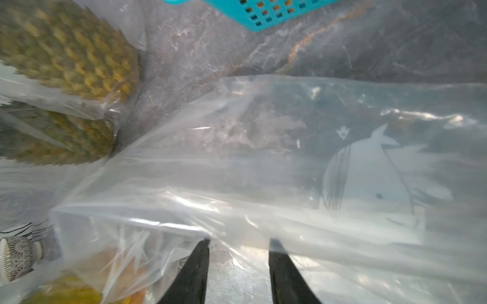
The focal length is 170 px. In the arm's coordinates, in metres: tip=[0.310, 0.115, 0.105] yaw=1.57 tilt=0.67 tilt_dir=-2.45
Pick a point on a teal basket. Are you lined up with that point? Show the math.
Teal basket: pixel (257, 14)
Going straight down, the gripper lands at: (280, 205)
Gap right in the image ≈ -0.012 m
Gap up in the image ≈ 0.174 m
Image right, in the arm's axes = (cos(yaw), sin(yaw)) = (cos(1.57), sin(1.57)) = (0.001, 1.000)
Image up, in the arm's axes = (-sin(yaw), cos(yaw)) = (-1.000, 0.001)
Move = gap right * image right + gap up * image up = -0.012 * (0.001, 1.000) + 0.174 * (-1.000, 0.001) = (-0.174, -0.012) m
New position = tip + move = (0.310, 0.115) + (-0.174, -0.012) = (0.136, 0.103) m
Length of the move = sqrt((-0.174)^2 + (-0.012)^2) = 0.174 m
Lined up (within 0.02 m)? 0.174 >= 0.02, so no
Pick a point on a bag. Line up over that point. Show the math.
Bag: pixel (340, 168)
Going straight down, the gripper lands at: (280, 205)
Gap right in the image ≈ 0.056 m
Gap up in the image ≈ 0.039 m
Image right, in the arm's axes = (cos(yaw), sin(yaw)) = (cos(1.57), sin(1.57)) = (0.001, 1.000)
Image up, in the arm's axes = (-sin(yaw), cos(yaw)) = (-1.000, 0.001)
Move = gap right * image right + gap up * image up = 0.056 * (0.001, 1.000) + 0.039 * (-1.000, 0.001) = (-0.039, 0.056) m
New position = tip + move = (0.310, 0.115) + (-0.039, 0.056) = (0.271, 0.171) m
Length of the move = sqrt((-0.039)^2 + 0.056^2) = 0.068 m
Lined up already (within 0.02 m)? 0.068 >= 0.02, so no
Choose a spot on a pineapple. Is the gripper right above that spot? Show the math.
Pineapple: pixel (82, 139)
Going straight down, the gripper lands at: (280, 205)
Gap right in the image ≈ -0.292 m
Gap up in the image ≈ 0.071 m
Image right, in the arm's axes = (cos(yaw), sin(yaw)) = (cos(1.57), sin(1.57)) = (0.001, 1.000)
Image up, in the arm's axes = (-sin(yaw), cos(yaw)) = (-1.000, 0.001)
Move = gap right * image right + gap up * image up = -0.292 * (0.001, 1.000) + 0.071 * (-1.000, 0.001) = (-0.071, -0.292) m
New position = tip + move = (0.310, 0.115) + (-0.071, -0.292) = (0.239, -0.177) m
Length of the move = sqrt((-0.071)^2 + (-0.292)^2) = 0.301 m
Lined up (within 0.02 m)? 0.301 >= 0.02, so no
